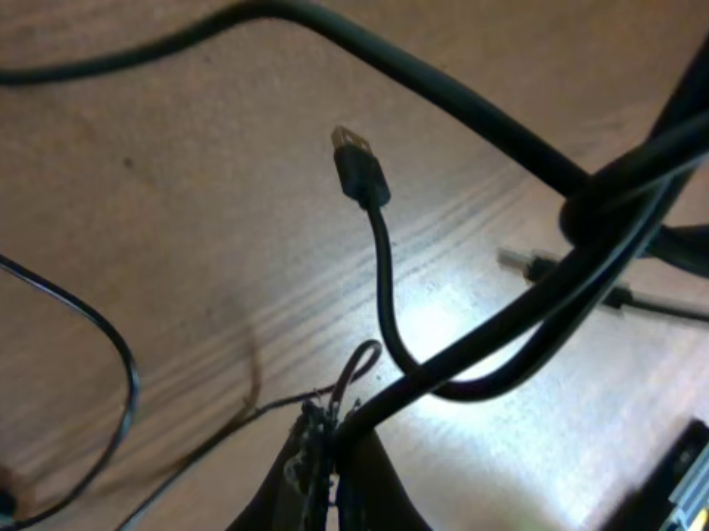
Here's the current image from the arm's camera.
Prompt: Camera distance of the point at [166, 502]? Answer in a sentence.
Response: The camera is separated from the point at [166, 502] by 21.7 cm.

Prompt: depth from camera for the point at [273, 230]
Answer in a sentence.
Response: From the lens, the point at [273, 230] is about 23.2 cm away.

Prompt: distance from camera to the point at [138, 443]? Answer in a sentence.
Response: The point at [138, 443] appears at a camera distance of 20.8 cm.

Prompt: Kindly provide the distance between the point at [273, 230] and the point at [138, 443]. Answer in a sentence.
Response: From the point at [273, 230] to the point at [138, 443] it is 11.3 cm.

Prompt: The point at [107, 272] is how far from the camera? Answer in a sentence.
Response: The distance from the camera to the point at [107, 272] comes out to 19.6 cm.

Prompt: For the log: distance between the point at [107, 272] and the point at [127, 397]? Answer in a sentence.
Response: A string stretched from the point at [107, 272] to the point at [127, 397] would measure 5.5 cm.

